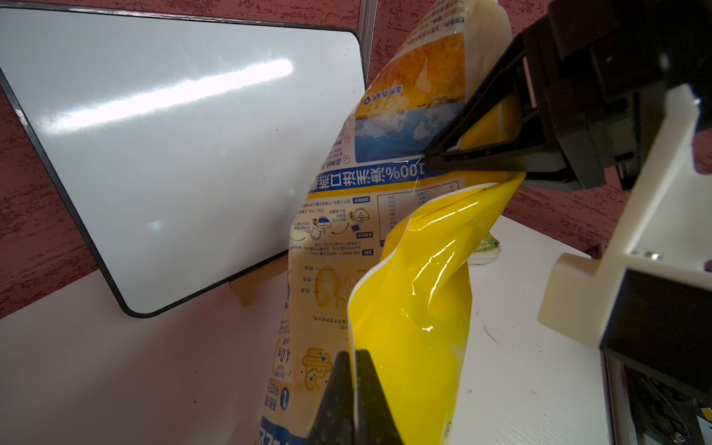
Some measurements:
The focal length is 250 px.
Q1. What is the distance between the surface at column 193, row 65 and the surface at column 199, row 104, measured point to point?
A1. about 3.9 centimeters

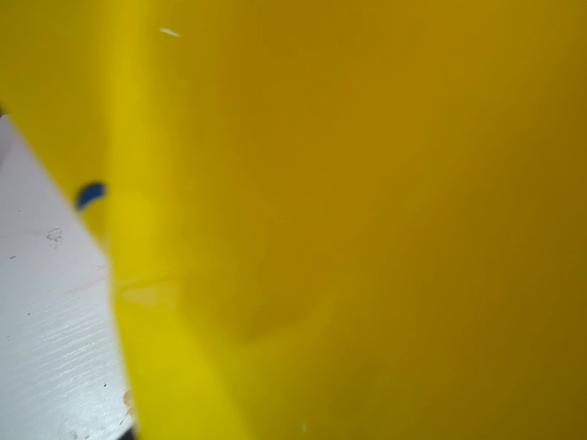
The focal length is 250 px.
Q2. What is the distance between the surface at column 41, row 285 and the surface at column 17, row 387, measured point to point?
A2. about 7.0 centimeters

